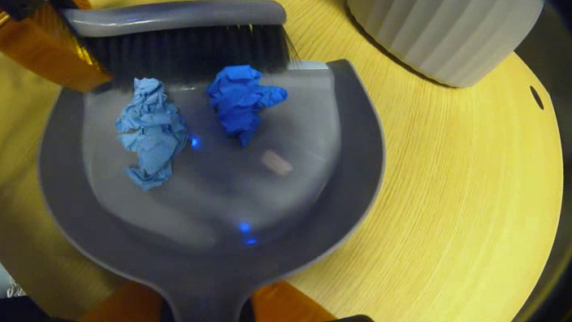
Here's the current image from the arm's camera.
[INFO] estimated depth of the surface at (75, 314): 9.7 cm.
[INFO] closest between the surface at (386, 191) and the surface at (88, 33): The surface at (88, 33).
[INFO] the surface at (88, 33) → the surface at (143, 76) length: 5.2 cm.
[INFO] the surface at (354, 189) camera range: 14.3 cm.
[INFO] depth of the surface at (143, 76): 14.2 cm.
